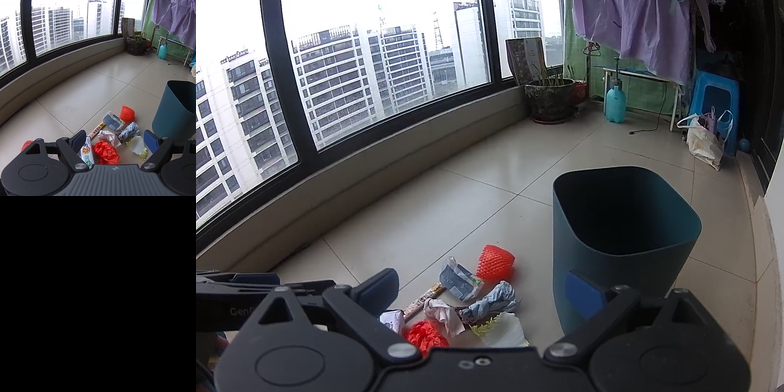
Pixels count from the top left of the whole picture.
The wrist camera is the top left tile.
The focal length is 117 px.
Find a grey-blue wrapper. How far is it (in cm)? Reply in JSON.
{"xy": [113, 120], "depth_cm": 61.8}
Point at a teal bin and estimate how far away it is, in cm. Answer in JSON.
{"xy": [183, 112], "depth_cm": 36.7}
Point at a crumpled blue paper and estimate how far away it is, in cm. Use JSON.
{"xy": [129, 130], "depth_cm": 58.8}
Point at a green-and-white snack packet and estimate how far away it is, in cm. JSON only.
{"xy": [86, 153], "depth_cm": 46.4}
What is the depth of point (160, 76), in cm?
113.1
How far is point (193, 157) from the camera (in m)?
0.059
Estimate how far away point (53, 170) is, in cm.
5.0
